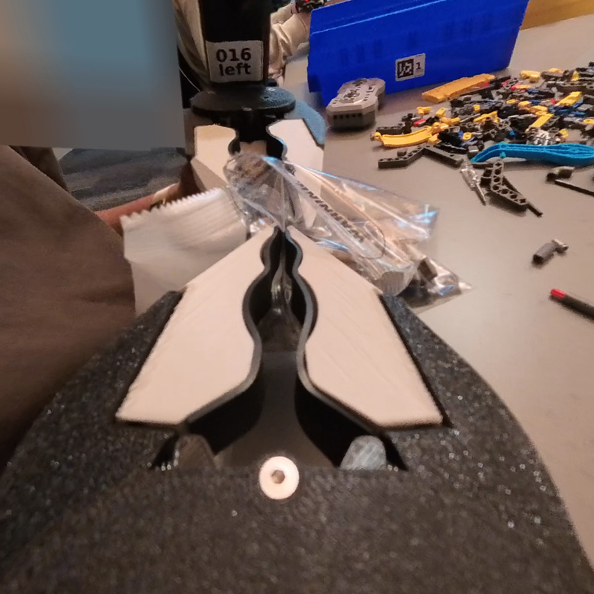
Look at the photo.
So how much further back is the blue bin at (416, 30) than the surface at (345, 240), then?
24.4 centimetres.
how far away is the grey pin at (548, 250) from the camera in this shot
23.7 centimetres.
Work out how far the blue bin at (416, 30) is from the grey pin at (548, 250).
37.3 centimetres.
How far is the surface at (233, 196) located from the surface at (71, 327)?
12.4 centimetres.
